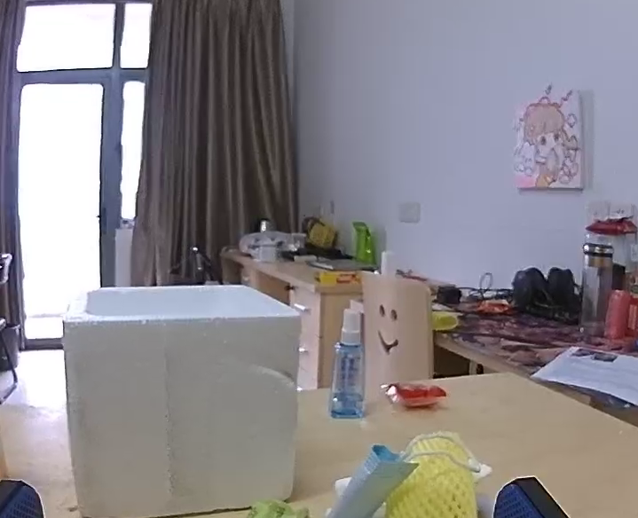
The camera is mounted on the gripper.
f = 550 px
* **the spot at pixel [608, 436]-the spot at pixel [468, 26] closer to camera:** The spot at pixel [608, 436]
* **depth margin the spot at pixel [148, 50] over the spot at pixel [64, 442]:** 3.1 metres
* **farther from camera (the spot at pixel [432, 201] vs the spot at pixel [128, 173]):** The spot at pixel [128, 173]
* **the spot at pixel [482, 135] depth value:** 1.9 metres
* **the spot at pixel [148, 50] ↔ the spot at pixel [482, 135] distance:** 2.6 metres
